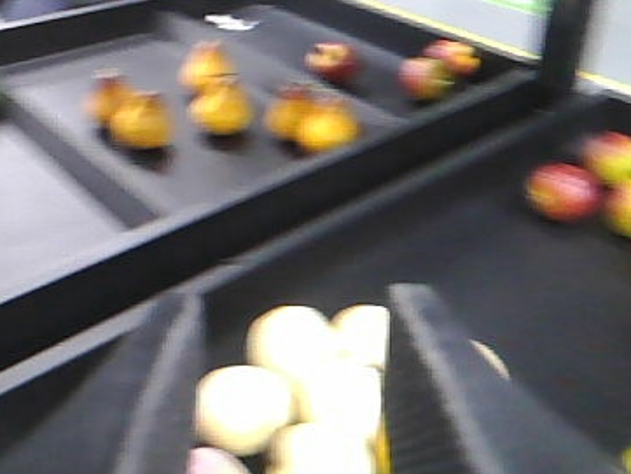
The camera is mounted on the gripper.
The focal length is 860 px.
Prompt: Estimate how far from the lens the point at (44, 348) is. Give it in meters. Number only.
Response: 0.895

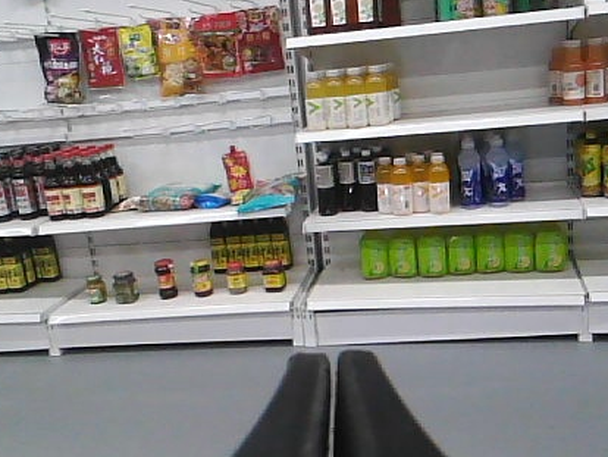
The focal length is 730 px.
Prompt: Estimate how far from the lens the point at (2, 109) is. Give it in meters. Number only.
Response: 2.765

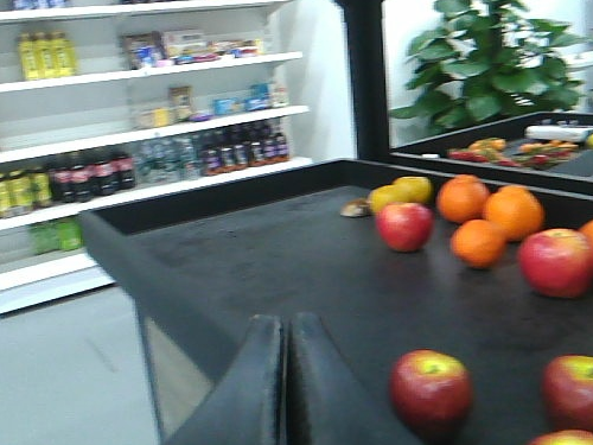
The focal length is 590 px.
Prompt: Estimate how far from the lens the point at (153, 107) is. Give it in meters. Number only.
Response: 3.154

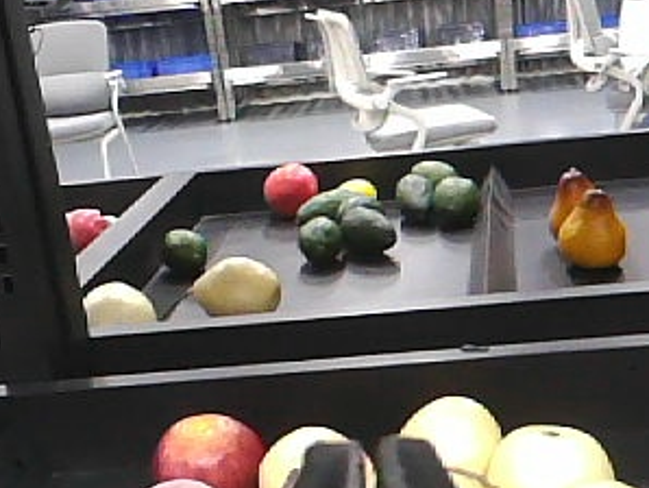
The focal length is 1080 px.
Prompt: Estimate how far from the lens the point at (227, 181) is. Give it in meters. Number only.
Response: 1.632

